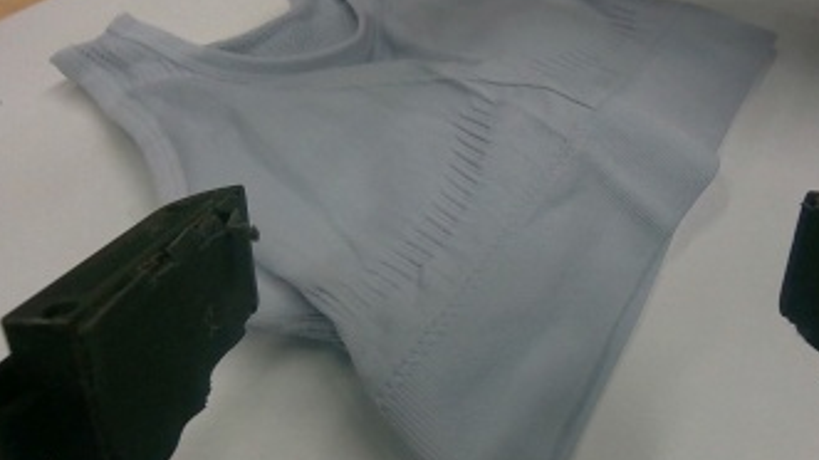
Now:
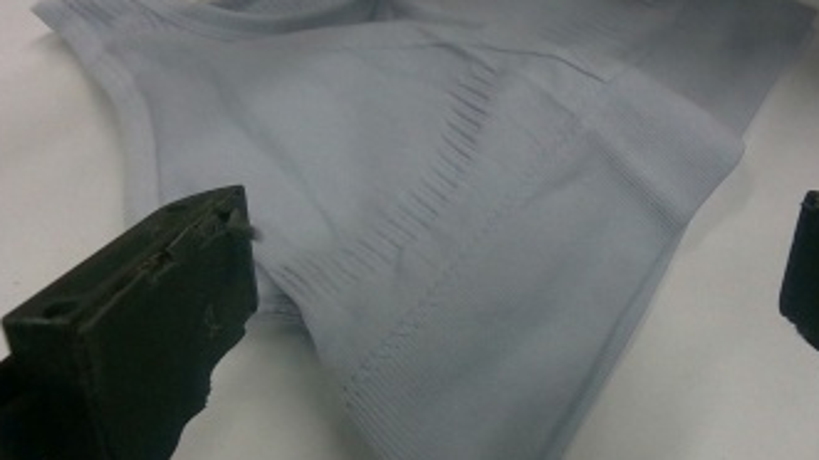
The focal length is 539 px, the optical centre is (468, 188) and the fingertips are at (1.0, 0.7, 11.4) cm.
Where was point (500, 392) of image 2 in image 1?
[517, 391]
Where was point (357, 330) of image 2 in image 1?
[388, 341]
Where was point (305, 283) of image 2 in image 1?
[338, 301]
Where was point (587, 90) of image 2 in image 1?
[577, 116]
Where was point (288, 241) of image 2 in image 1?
[317, 264]
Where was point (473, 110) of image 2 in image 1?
[476, 138]
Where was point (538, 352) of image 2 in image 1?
[548, 354]
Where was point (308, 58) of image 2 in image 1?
[319, 96]
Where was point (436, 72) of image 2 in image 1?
[439, 106]
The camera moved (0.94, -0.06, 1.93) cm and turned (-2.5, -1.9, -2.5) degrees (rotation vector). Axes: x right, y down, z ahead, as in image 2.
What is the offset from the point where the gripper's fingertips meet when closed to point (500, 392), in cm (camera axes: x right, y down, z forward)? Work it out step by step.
In image 1: (517, 391)
Lens distortion: small
With the camera's turn undone = (517, 391) rotated by (2.5, 1.9, 2.5) degrees = (526, 367)
Shift in x = 526 - 500 = 26 px
Pixels from centre = 526 - 468 = 58 px
Depth = (focal length * move right - pixels from centre * move ahead) / shift = (539 * 0.94 - 58 * 1.93) / 26 = (506.66 - 111.94) / 26 = 394.72 / 26 = 15.2 cm
Right of the camera = (x - centre x) * depth / focal length = (500 - 468) * 15.2 / 539 = 0.9 cm
Down from the camera = (y - centre y) * depth / focal length = (392 - 188) * 15.2 / 539 = 5.8 cm
Offset = (right, down, depth) - fingertips = (0.9, 5.8, 15.2) - (1.0, 0.7, 11.4) = (-0.1, 5.1, 3.8) cm
If I closed now, would that point be between the fingertips? no
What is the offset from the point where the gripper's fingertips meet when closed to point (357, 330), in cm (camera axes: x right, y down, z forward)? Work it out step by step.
In image 1: (388, 341)
Lens distortion: small
With the camera's turn undone = (388, 341) rotated by (2.5, 1.9, 2.5) degrees = (401, 312)
Shift in x = 401 - 357 = 44 px
Pixels from centre = 401 - 468 = -67 px
Depth = (focal length * move right - pixels from centre * move ahead) / shift = (539 * 0.94 - (-67) * 1.93) / 44 = (506.66 - (-129.31)) / 44 = 635.97 / 44 = 14.5 cm
Right of the camera = (x - centre x) * depth / focal length = (357 - 468) * 14.5 / 539 = -3.0 cm
Down from the camera = (y - centre y) * depth / focal length = (330 - 188) * 14.5 / 539 = 3.8 cm
Offset = (right, down, depth) - fingertips = (-3.0, 3.8, 14.5) - (1.0, 0.7, 11.4) = (-4.0, 3.1, 3.1) cm
If I closed now, would that point be between the fingertips? no
